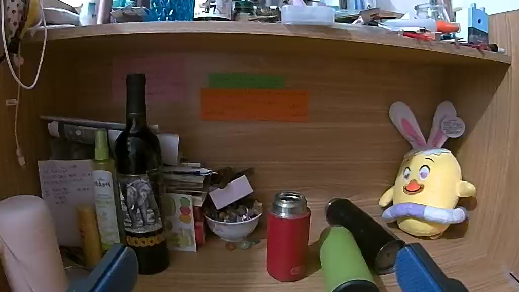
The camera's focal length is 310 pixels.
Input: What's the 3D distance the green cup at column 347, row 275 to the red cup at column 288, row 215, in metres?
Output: 0.114 metres
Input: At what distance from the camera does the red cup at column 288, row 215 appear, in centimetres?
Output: 41.1 centimetres
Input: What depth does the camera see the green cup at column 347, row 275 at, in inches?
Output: 13.6 inches
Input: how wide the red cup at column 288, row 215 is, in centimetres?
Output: 5.8 centimetres
